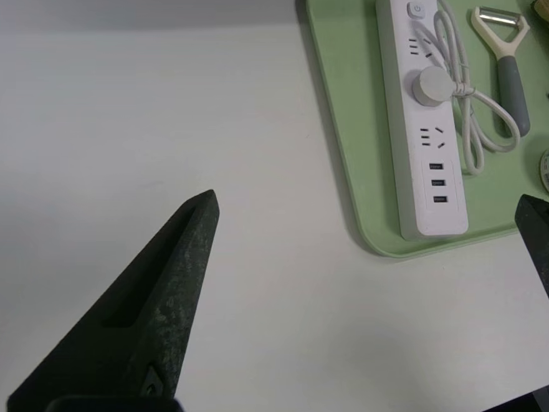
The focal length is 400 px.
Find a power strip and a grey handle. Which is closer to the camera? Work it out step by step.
Power strip: pixel (430, 194), depth ≈ 32.5 cm
Grey handle: pixel (511, 88), depth ≈ 39.1 cm
Compare the depths: 32.5 < 39.1
Closer to the camera: power strip
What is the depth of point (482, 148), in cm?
38.7
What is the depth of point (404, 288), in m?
0.338
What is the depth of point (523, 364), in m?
0.357
